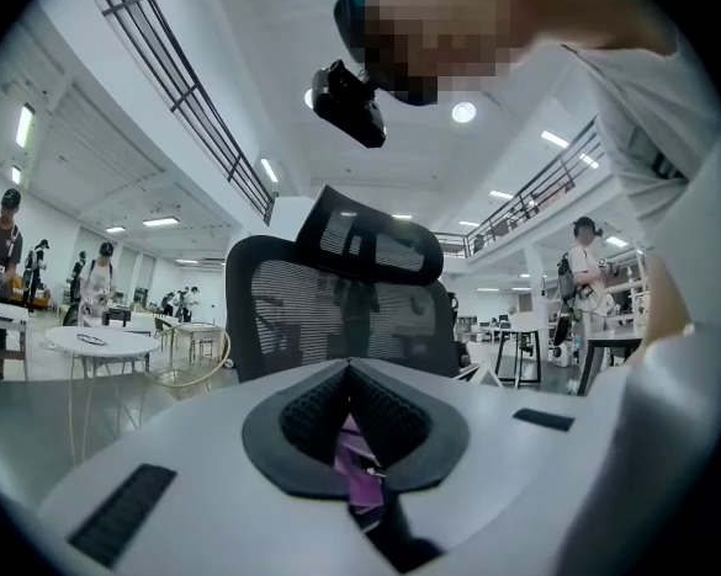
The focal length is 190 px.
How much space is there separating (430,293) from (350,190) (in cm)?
625.3

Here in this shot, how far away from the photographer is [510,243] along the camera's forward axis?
11.086 feet

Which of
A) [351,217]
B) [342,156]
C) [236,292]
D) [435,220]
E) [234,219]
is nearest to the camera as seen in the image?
[236,292]

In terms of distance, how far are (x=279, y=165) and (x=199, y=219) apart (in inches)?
97.04

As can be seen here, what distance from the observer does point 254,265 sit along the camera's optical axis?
9.17 inches

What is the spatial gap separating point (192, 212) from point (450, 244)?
6.244 metres

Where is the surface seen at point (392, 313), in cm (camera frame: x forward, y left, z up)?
(37.3, -6.5, -5.1)

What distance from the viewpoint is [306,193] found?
5502 millimetres

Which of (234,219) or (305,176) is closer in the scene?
(234,219)

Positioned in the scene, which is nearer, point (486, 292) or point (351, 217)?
point (351, 217)

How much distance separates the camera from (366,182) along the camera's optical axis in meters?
5.374

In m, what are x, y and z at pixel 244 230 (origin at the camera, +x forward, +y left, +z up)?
(2.682, 1.935, 0.942)

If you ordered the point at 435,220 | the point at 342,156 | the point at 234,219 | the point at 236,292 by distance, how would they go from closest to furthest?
the point at 236,292 → the point at 234,219 → the point at 342,156 → the point at 435,220

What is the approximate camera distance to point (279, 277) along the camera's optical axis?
0.255m

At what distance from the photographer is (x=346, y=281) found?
0.330 meters

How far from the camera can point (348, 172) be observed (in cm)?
501.2

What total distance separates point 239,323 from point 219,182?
9.177 ft

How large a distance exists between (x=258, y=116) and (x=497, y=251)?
5974mm

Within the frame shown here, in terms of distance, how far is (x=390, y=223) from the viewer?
0.376 metres

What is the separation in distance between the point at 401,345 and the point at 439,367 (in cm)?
11.2

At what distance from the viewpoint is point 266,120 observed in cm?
258.9

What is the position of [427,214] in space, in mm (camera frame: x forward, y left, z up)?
(6513, -2538, 2730)

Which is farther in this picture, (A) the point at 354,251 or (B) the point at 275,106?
(B) the point at 275,106
